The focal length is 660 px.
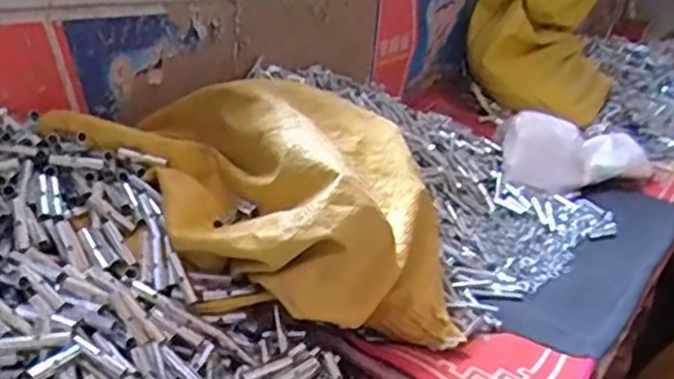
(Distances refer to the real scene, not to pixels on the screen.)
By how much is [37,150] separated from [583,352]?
0.516 metres

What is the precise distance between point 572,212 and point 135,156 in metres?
0.577

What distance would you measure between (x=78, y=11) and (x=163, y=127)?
0.483 ft

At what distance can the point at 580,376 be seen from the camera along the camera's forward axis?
1.890 ft

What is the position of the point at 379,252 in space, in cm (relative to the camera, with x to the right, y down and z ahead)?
(3.3, 5.0, 51.6)

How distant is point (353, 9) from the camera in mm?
1034

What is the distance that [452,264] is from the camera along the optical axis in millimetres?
718

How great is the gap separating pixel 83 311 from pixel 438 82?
1.089 m

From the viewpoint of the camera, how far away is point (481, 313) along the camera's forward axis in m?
0.641

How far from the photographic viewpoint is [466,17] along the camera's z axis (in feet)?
4.738

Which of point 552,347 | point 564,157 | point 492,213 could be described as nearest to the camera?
point 552,347

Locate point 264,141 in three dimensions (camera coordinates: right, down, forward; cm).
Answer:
(-6.2, -4.2, 56.8)

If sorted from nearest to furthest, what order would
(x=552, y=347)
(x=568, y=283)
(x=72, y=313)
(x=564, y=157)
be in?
(x=72, y=313) < (x=552, y=347) < (x=568, y=283) < (x=564, y=157)

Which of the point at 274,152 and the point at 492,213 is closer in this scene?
the point at 274,152

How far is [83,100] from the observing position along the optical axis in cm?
67.2

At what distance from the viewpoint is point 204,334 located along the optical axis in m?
0.488

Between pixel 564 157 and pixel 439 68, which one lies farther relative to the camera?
pixel 439 68

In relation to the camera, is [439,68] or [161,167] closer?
[161,167]

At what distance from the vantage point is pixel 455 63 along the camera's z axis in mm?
1468

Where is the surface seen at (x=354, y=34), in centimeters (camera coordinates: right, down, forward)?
(2.8, -25.2, 106.9)

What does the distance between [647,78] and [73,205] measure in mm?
1465

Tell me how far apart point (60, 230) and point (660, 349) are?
101.2cm

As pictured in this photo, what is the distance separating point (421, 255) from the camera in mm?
576
